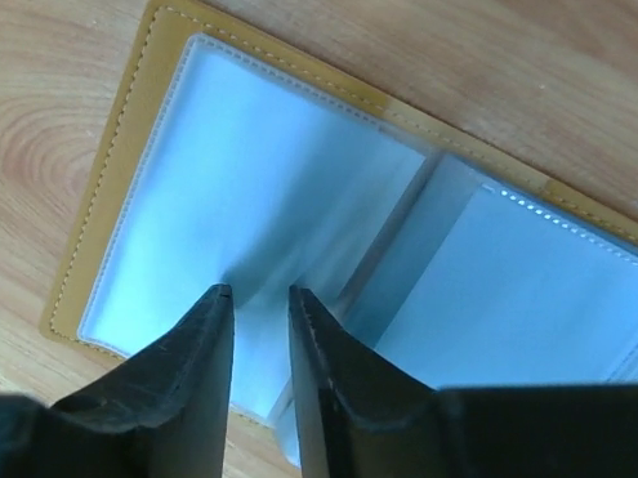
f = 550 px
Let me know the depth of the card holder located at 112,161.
14.1 centimetres.
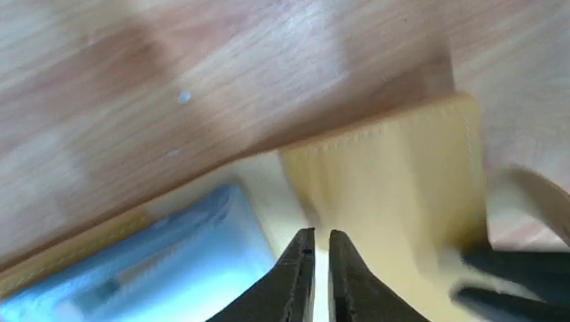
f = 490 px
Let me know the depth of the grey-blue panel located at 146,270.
14.4 centimetres.
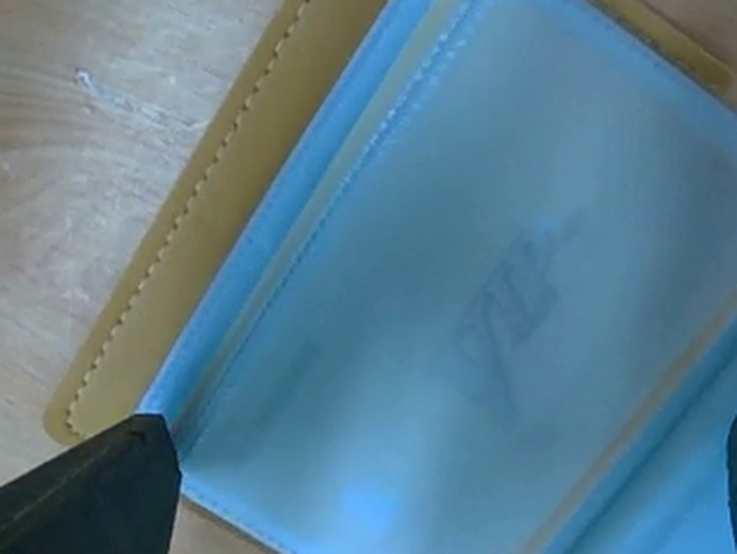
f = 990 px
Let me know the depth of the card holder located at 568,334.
14.5 centimetres.
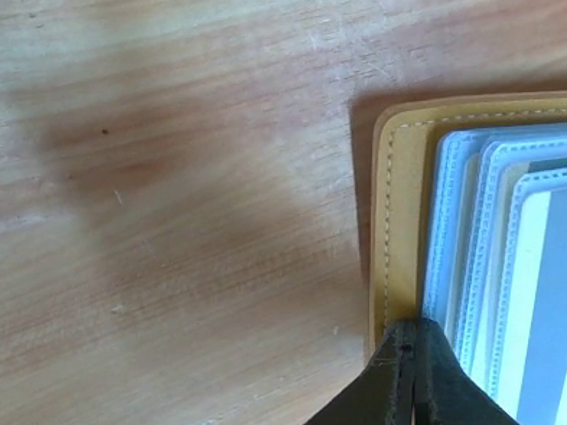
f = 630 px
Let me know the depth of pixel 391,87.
12.6 centimetres.
